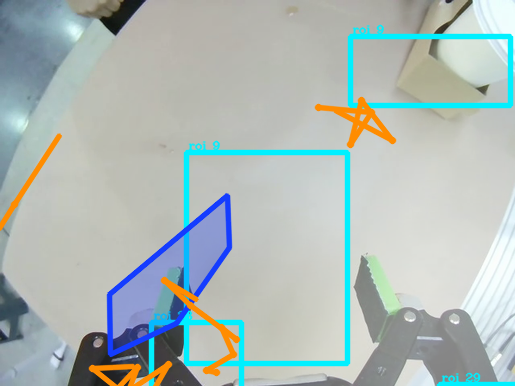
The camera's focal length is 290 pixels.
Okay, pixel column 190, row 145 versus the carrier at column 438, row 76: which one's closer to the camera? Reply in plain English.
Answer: That would be the carrier at column 438, row 76.
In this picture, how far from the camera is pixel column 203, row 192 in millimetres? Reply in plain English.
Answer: Depth: 331 millimetres.
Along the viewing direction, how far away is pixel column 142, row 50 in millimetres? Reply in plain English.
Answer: I'd say 346 millimetres.
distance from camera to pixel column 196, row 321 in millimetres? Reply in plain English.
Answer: Approximately 325 millimetres.
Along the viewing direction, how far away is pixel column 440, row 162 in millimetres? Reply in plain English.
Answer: 314 millimetres or so.
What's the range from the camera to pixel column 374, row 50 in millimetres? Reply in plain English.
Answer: I'd estimate 325 millimetres.
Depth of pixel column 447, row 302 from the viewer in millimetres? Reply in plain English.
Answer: It's roughly 305 millimetres from the lens.
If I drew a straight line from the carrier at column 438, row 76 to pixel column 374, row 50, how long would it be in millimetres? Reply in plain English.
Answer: Roughly 105 millimetres.
